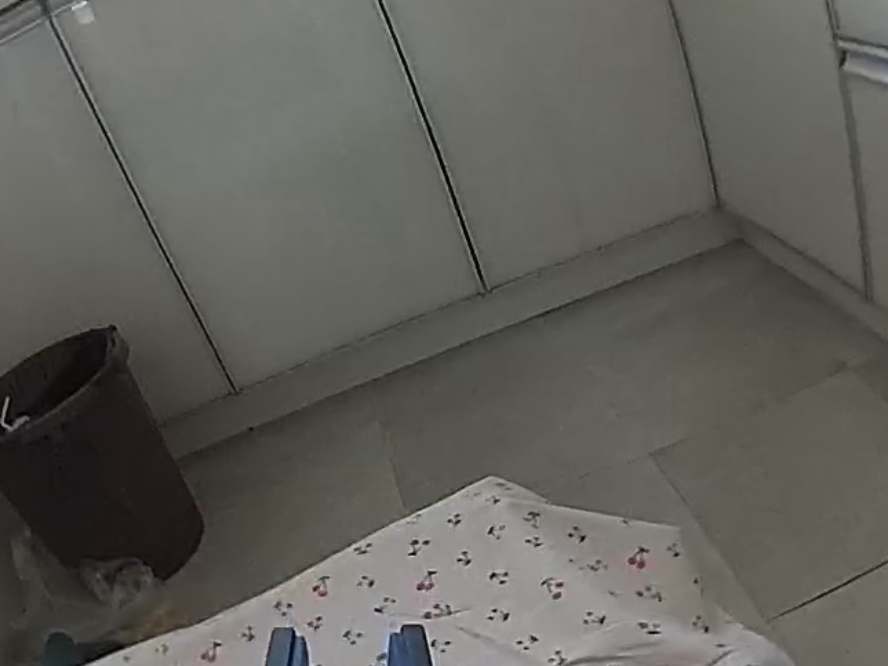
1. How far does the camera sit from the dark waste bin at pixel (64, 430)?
96.1cm
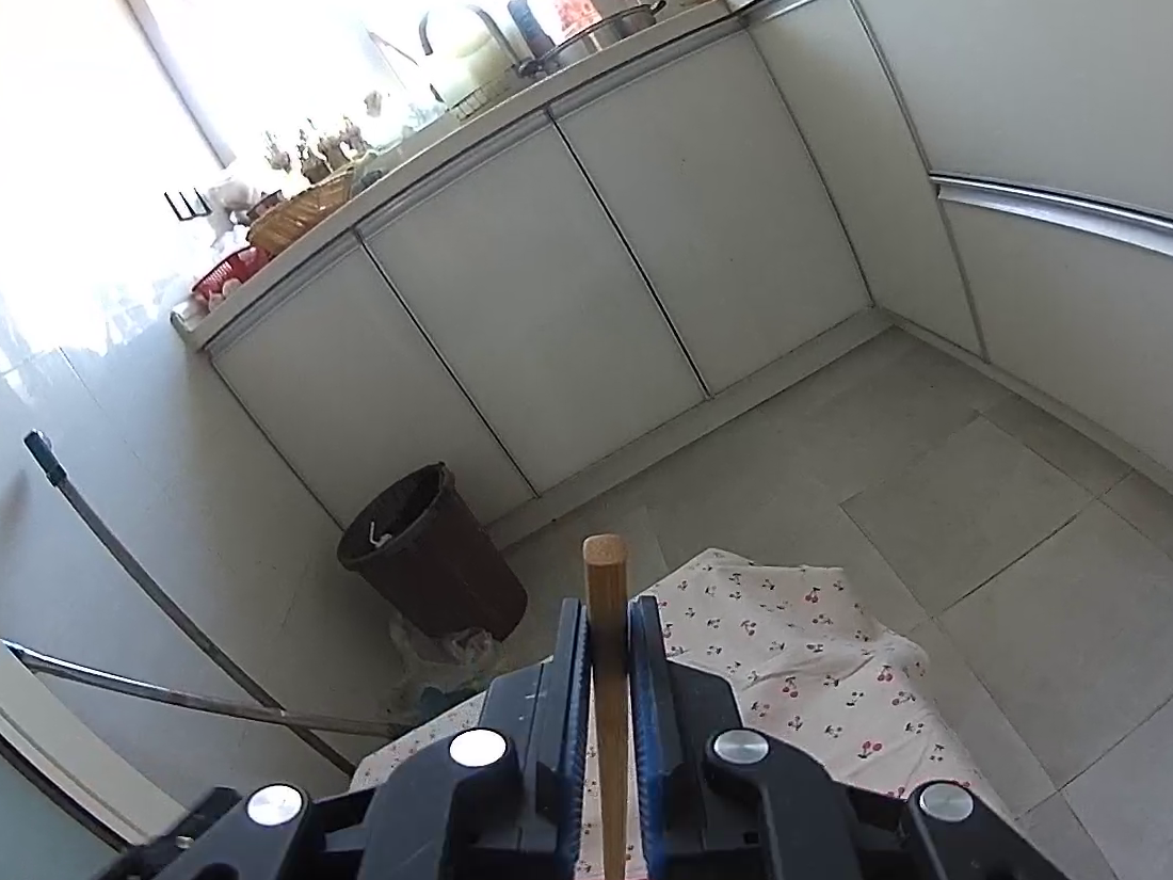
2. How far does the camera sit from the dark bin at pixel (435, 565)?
106.9cm
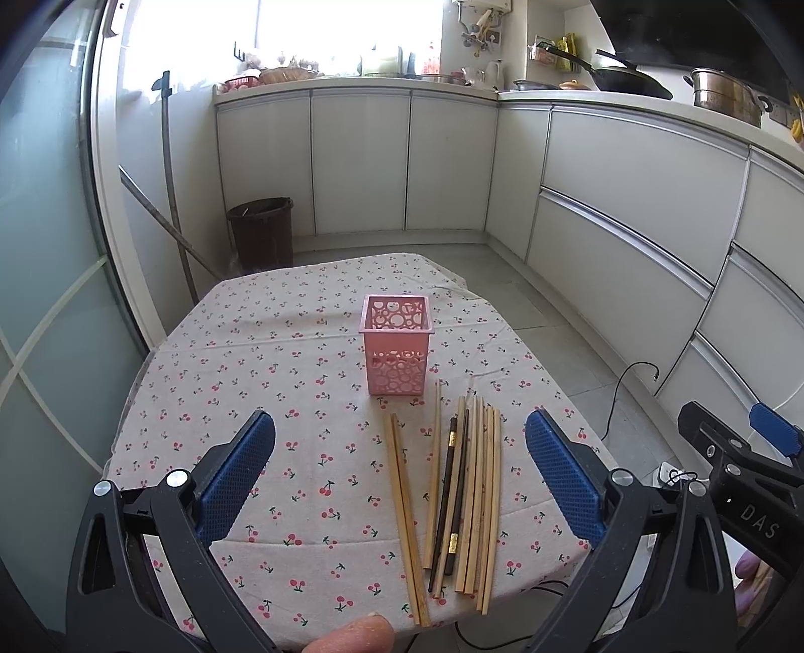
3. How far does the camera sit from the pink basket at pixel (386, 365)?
34.8cm
